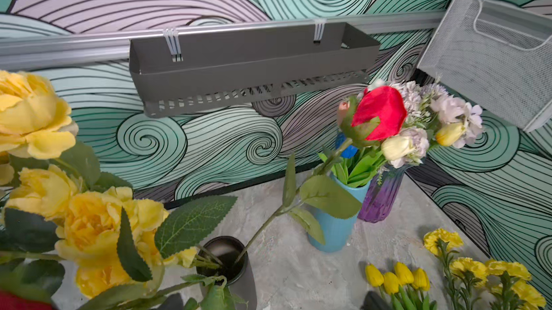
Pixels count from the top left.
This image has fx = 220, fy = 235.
Input: Which way would a fan aimed from the big yellow rose located at (14, 117) at the blue vase located at (337, 228) push the air, left or right as seen by the camera?
Output: right
Input: Considering only the blue vase located at (337, 228) and the big yellow rose located at (14, 117), is the blue vase located at (337, 228) in the background or the foreground?
Output: the background
Input: An arrow drawn on the photo from the big yellow rose located at (14, 117) to the blue vase located at (337, 228) points which way horizontally, left or right?
Output: right
Input: In top-left-origin pixel coordinates, is the y of the big yellow rose located at (14, 117) minus the y of the blue vase located at (337, 228) negative or positive?
Output: negative
Input: If the picture were flipped upside down, would the big yellow rose located at (14, 117) be below the blue vase located at (337, 228)?
Output: yes
